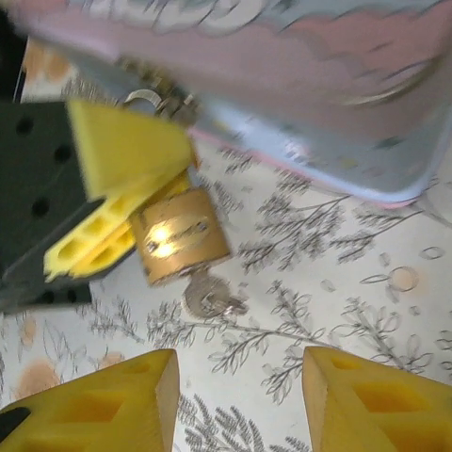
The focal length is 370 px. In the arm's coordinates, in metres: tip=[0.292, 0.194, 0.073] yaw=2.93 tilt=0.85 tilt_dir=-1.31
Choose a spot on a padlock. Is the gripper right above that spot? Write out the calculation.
Padlock: pixel (174, 235)
Going straight down, the gripper lands at: (309, 355)
Error right in the image ≈ -0.026 m
Error up in the image ≈ 0.038 m
Image right, in the arm's axes = (cos(yaw), sin(yaw)) = (cos(2.93), sin(2.93)) = (-0.978, 0.210)
Image up, in the arm's axes = (-sin(yaw), cos(yaw)) = (-0.210, -0.978)
Move = error right × image right + error up × image up = -0.026 × (-0.978, 0.210) + 0.038 × (-0.210, -0.978) = (0.017, -0.043) m
Target = tip + move = (0.292, 0.194) + (0.017, -0.043) = (0.309, 0.151) m
Length of the move = √(0.017² + (-0.043)²) = 0.046 m
Lined up (within 0.02 m)? 0.046 ≥ 0.02, so no
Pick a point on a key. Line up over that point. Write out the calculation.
Key: pixel (208, 297)
Going straight down, the gripper lands at: (309, 355)
Error right in the image ≈ -0.046 m
Error up in the image ≈ 0.025 m
Image right, in the arm's axes = (cos(yaw), sin(yaw)) = (cos(2.93), sin(2.93)) = (-0.978, 0.210)
Image up, in the arm's axes = (-sin(yaw), cos(yaw)) = (-0.210, -0.978)
Move = error right × image right + error up × image up = -0.046 × (-0.978, 0.210) + 0.025 × (-0.210, -0.978) = (0.040, -0.034) m
Target = tip + move = (0.292, 0.194) + (0.040, -0.034) = (0.332, 0.160) m
Length of the move = √(0.040² + (-0.034)²) = 0.052 m
Already lined up (within 0.02 m)? 0.052 ≥ 0.02, so no
